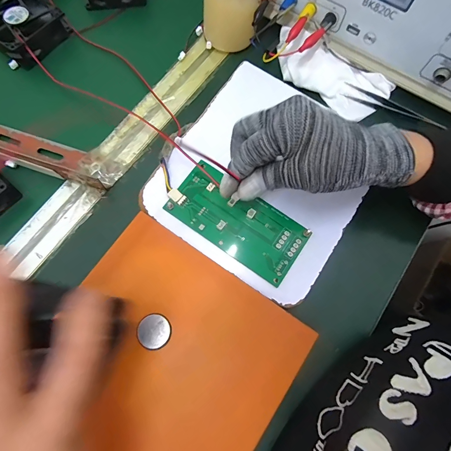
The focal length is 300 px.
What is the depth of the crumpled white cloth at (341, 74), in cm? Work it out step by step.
Edge pixels: (281, 57), (372, 113)
True size: about 12.3 cm
Size in pixels = sqrt((372 - 281)^2 + (113 - 57)^2) = 107 px
Distance from the camera = focal length * true size / size in pixels = 300 * 12.3 / 107 = 34.5 cm
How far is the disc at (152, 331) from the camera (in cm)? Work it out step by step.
Edge pixels: (154, 313), (154, 350)
True size: about 3.2 cm
Size in pixels = 350 - 313 = 37 px
Distance from the camera = focal length * true size / size in pixels = 300 * 3.2 / 37 = 25.9 cm
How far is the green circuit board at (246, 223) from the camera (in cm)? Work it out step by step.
Edge pixels: (180, 184), (295, 260)
True size: about 13.5 cm
Size in pixels = sqrt((295 - 180)^2 + (260 - 184)^2) = 138 px
Distance from the camera = focal length * true size / size in pixels = 300 * 13.5 / 138 = 29.3 cm
